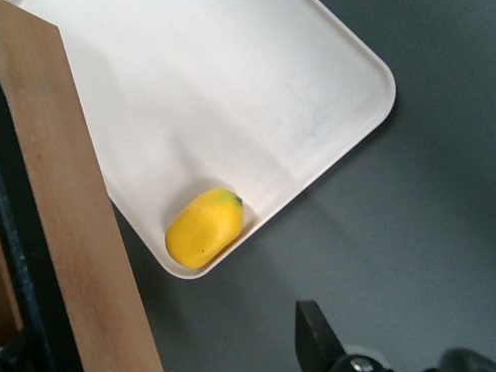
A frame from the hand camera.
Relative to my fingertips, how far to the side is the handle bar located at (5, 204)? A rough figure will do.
Left: 5 centimetres.
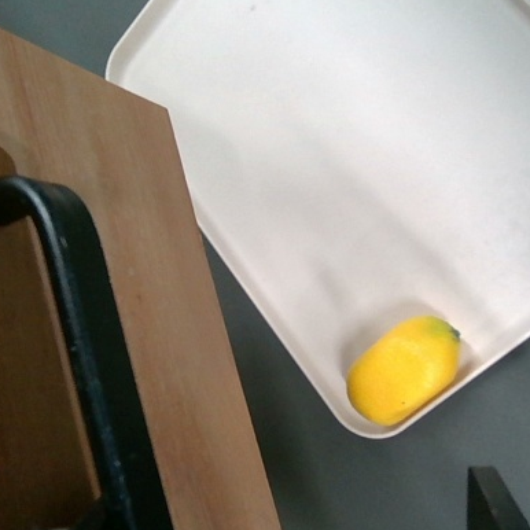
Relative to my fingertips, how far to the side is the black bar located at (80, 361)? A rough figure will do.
Left: 5 centimetres.
